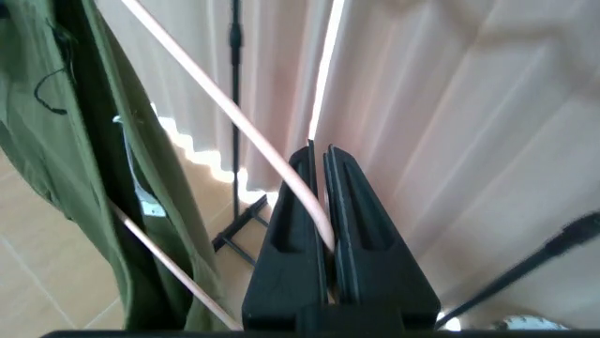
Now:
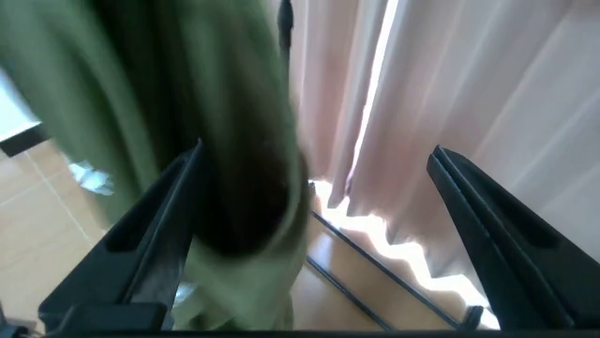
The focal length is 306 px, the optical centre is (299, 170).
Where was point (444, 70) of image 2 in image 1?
[378, 94]
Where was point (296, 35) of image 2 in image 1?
[246, 52]
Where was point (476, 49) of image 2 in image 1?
[402, 77]
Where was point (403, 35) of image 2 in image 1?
[342, 61]
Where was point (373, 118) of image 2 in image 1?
[318, 135]
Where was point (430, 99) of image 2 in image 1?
[367, 119]
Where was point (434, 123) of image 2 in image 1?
[371, 140]
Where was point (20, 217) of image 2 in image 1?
out of view
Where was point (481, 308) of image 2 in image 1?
hidden
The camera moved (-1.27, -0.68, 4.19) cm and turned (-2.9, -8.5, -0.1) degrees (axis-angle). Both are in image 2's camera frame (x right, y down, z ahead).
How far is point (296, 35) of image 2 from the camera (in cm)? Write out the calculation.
Match in image 1: (246, 52)
Lens distortion: small
Without the rotation = (246, 52) rotated by (2.9, 8.5, 0.1) degrees = (292, 36)
Disparity in x = 292 − 296 = -4 px, too small to triangulate
Estimated depth ≈ 81.5 cm
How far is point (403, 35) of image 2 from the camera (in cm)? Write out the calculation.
Match in image 1: (342, 61)
Lens distortion: small
Without the rotation = (342, 61) rotated by (2.9, 8.5, 0.1) degrees = (391, 39)
Disparity in x = 391 − 403 = -12 px
Pixels from centre = 391 − 299 = 92 px
Depth = (focal length × move right − pixels from centre × move ahead) ÷ disparity = (306 × (-1.27) − 92 × 4.19) ÷ (-12) = (-388.62 − 385.48) ÷ (-12) = -774.1 ÷ (-12) = 64.5 cm
